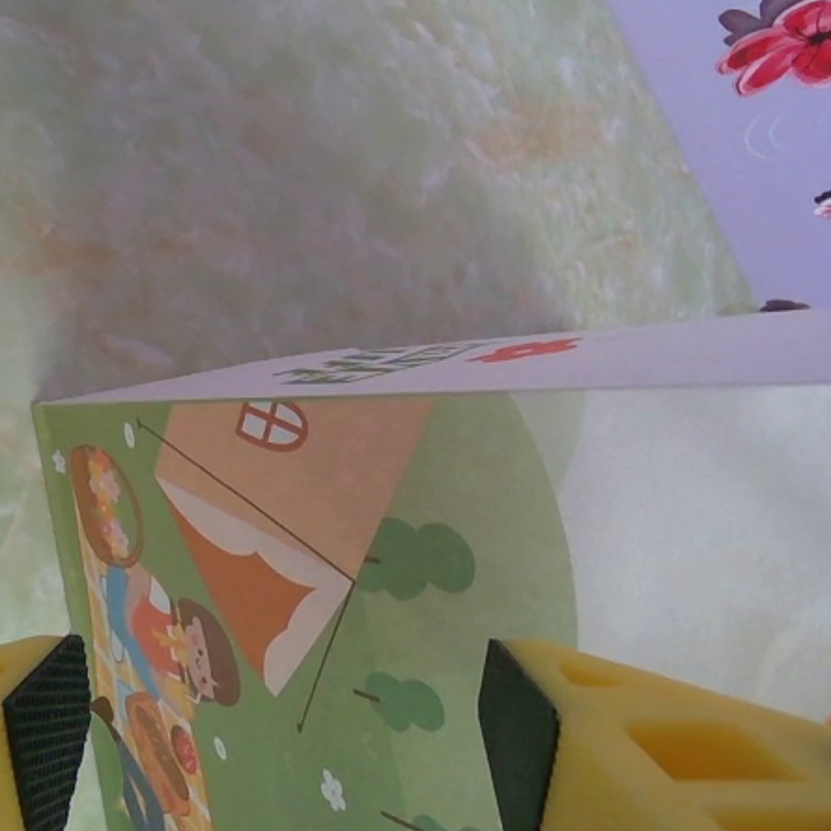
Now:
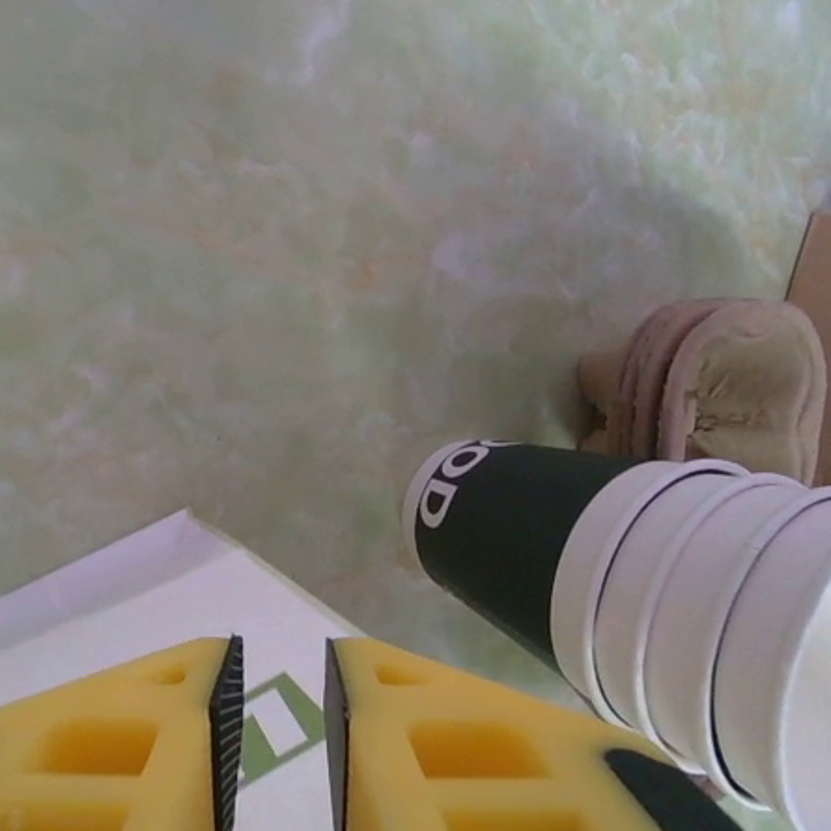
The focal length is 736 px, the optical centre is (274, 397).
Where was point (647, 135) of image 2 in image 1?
[585, 316]
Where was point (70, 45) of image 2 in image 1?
[307, 130]
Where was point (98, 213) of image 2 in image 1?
[299, 239]
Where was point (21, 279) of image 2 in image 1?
[248, 263]
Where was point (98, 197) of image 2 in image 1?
[301, 228]
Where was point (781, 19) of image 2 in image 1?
[653, 275]
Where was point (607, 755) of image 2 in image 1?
on the gripper
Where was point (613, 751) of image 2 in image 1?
on the gripper
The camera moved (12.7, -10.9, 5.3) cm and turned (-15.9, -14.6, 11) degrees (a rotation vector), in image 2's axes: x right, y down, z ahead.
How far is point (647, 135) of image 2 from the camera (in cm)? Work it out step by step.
Same point in image 1: (585, 316)
Lens distortion: small
Corrected for the turn = (585, 316) rotated by (15.9, 14.6, -11) degrees = (833, -34)
Disparity in x = 833 - 647 = 186 px
Pixels from centre = 833 - 274 = 559 px
Depth = (focal length · move right - pixels from centre · move ahead) / disparity = (736 · 12.7 - 559 · 5.3) / 186 = (9347.2 - 2962.7) / 186 = 6384.5 / 186 = 34.3 cm
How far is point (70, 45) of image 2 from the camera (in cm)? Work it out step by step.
Same point in image 1: (307, 130)
Lens distortion: small
Corrected for the turn = (307, 130) rotated by (15.9, 14.6, -11) degrees = (437, -174)
Disparity in x = 437 - 70 = 367 px
Pixels from centre = 437 - 274 = 163 px
Depth = (focal length · move right - pixels from centre · move ahead) / disparity = (736 · 12.7 - 163 · 5.3) / 367 = (9347.2 - 863.9) / 367 = 8483.3 / 367 = 23.1 cm
